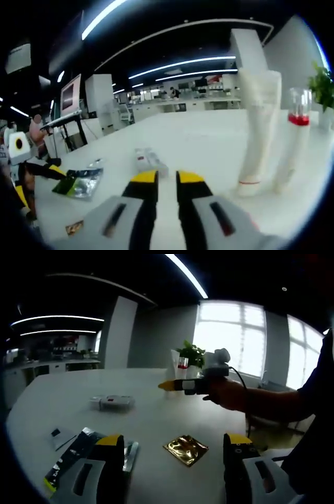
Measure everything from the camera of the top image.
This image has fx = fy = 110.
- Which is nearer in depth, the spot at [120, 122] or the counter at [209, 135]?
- the counter at [209, 135]
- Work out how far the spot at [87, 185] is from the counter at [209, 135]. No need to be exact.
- 42 cm
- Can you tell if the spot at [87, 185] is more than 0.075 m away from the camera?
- yes
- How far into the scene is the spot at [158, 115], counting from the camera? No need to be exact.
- 101 cm
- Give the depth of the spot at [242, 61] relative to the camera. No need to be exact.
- 171 cm
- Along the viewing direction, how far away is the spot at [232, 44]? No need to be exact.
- 191 cm
